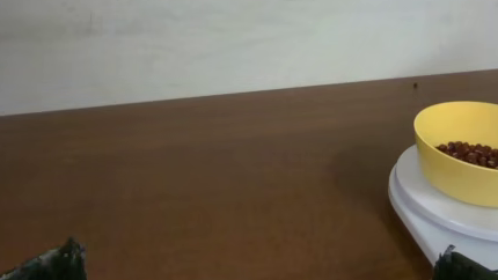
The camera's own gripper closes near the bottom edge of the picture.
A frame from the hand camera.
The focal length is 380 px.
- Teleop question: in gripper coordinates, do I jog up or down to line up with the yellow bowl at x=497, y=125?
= down
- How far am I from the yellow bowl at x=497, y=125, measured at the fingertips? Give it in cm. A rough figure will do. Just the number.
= 35
